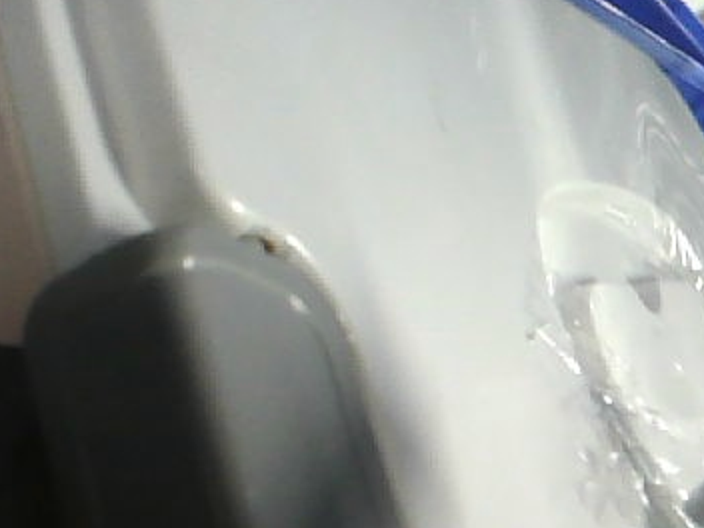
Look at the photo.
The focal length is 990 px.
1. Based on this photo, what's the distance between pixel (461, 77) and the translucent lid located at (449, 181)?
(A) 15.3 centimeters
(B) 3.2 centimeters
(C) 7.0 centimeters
B
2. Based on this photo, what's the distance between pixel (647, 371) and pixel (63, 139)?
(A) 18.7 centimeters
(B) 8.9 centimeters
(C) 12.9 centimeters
C
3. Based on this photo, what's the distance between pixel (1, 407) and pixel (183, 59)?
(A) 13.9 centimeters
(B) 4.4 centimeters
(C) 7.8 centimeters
B
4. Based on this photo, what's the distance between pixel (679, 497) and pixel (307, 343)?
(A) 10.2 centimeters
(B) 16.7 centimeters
A
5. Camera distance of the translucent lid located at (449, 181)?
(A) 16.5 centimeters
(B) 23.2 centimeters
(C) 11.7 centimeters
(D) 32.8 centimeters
A
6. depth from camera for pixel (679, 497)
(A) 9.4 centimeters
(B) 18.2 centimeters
B
